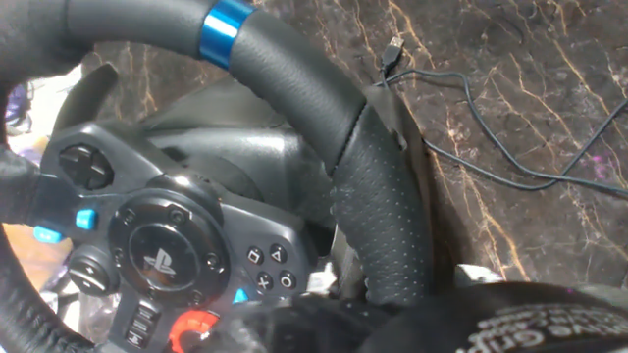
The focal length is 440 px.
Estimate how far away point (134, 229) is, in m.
0.227
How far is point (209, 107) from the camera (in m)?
0.307
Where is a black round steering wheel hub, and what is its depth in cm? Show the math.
Pixel: (164, 233)
Edge pixels: (144, 190), (192, 304)
Size in the image = √((192 - 144)² + (304 - 190)²) = 124 px
Real size ≈ 6.7 cm
Distance = focal length × real size / size in the image = 440 × 6.7 / 124 = 23.8 cm
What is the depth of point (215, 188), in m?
0.220
